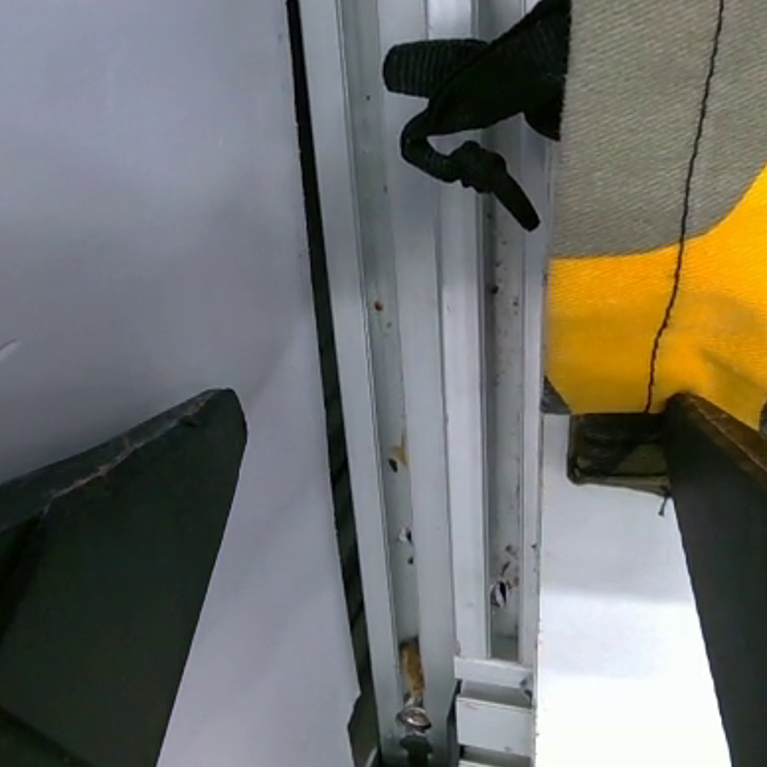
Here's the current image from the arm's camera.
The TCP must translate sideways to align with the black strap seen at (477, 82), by 0.5cm to the right.
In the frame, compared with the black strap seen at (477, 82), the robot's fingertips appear lower.
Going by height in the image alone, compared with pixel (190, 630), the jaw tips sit higher.
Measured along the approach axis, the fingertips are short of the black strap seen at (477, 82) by 3.8cm.
